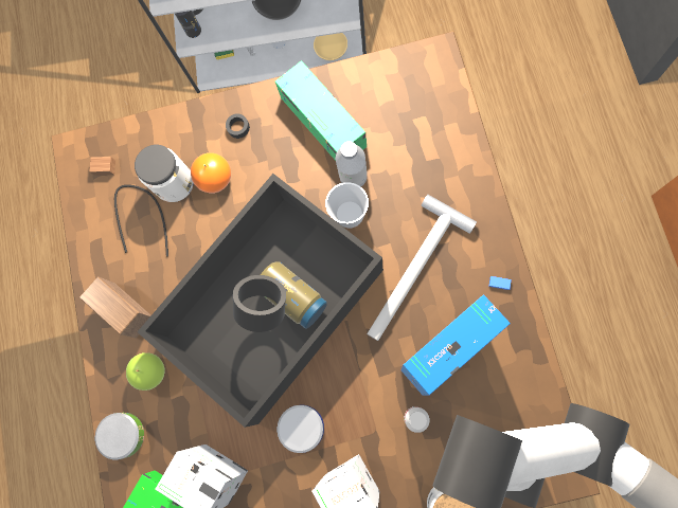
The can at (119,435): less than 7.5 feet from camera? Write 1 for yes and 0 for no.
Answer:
1
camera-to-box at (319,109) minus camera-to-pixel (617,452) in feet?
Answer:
1.3
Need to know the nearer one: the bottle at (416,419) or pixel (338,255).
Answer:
bottle at (416,419)
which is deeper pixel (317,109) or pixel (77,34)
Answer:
pixel (77,34)
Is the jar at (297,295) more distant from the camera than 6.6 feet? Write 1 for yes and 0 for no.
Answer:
0
